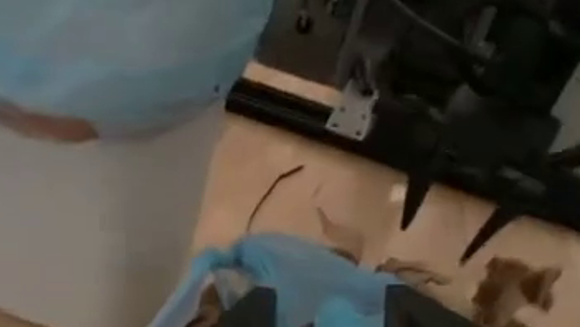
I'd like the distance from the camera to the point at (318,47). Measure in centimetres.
It's 355.7 cm away.
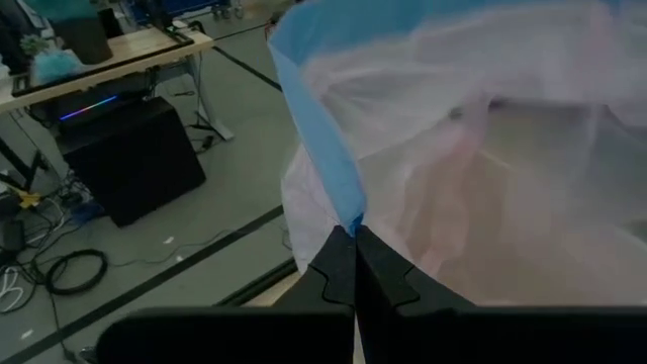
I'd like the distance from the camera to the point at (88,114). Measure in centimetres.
It's 192.9 cm away.
